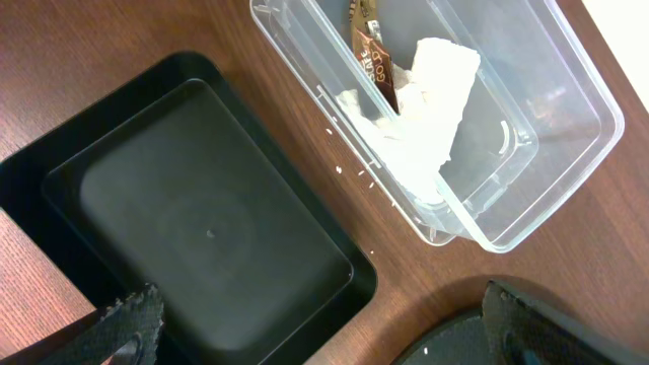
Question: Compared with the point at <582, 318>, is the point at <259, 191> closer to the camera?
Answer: Yes.

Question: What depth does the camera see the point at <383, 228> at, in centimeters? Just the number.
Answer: 34.6

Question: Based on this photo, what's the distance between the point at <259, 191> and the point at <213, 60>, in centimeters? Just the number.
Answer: 13.3

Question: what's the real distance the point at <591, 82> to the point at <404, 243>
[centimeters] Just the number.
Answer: 22.7

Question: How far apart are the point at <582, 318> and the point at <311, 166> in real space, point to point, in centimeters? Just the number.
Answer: 38.6

